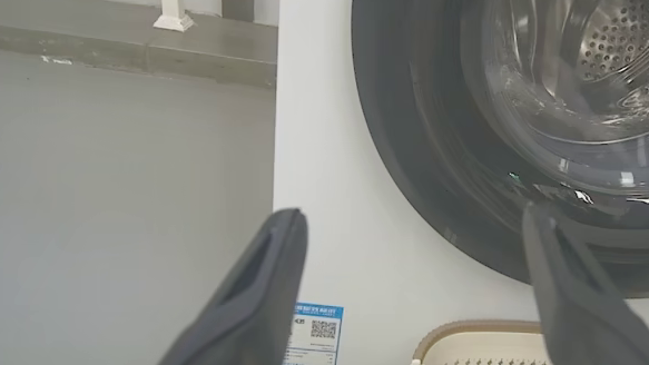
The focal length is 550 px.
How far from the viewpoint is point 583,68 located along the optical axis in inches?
17.83

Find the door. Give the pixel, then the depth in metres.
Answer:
[409, 15], 0.379 metres

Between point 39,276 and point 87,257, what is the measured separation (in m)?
0.056

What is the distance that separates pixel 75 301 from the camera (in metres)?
0.741

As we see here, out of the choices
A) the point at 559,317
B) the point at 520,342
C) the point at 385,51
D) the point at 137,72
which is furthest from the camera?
the point at 137,72

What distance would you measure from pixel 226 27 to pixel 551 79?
943 millimetres

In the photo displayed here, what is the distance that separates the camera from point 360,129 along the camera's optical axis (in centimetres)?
45.6

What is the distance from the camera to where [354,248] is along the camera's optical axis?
52.7cm

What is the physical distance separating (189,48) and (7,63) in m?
0.380

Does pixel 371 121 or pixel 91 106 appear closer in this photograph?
pixel 371 121

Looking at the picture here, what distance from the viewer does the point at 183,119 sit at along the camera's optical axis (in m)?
1.115

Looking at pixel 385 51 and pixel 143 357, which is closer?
pixel 385 51

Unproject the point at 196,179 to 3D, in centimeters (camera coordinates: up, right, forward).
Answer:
(0.6, -20.4, 95.6)

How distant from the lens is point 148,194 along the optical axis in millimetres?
922

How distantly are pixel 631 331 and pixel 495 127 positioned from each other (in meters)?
0.395

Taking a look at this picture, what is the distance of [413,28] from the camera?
38.6 centimetres

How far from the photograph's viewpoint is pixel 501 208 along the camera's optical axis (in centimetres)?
45.5

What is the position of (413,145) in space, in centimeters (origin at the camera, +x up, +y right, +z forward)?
(2.8, 7.0, 43.1)
